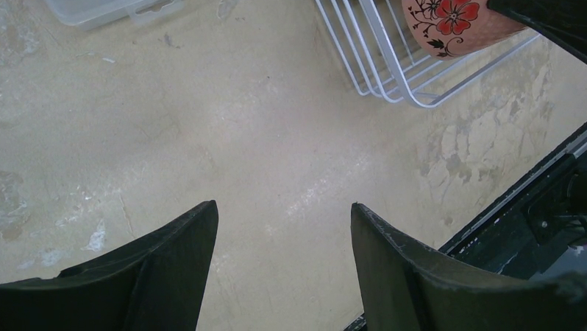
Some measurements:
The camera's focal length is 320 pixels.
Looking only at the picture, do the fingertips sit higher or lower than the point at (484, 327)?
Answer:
higher
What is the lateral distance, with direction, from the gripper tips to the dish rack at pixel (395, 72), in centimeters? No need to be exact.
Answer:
8 cm right
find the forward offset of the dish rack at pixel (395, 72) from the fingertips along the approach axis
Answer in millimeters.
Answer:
roughly 139 mm
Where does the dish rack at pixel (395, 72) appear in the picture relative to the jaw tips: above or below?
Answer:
above
